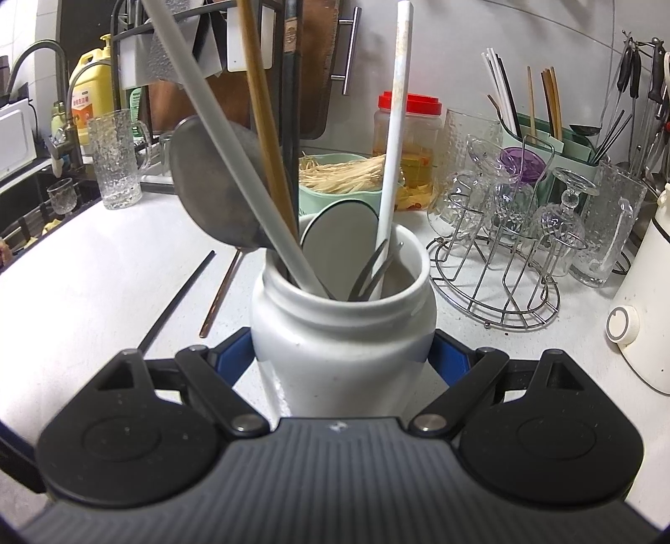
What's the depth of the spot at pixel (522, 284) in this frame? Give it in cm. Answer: around 31.1 centimeters
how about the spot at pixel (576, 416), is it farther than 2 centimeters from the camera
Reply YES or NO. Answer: YES
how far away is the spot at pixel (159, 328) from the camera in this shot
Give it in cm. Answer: around 23.3 centimeters
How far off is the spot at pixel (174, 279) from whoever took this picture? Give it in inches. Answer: around 11.4 inches
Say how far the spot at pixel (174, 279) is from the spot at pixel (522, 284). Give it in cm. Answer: around 38.1 centimeters
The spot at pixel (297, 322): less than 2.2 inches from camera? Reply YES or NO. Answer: NO
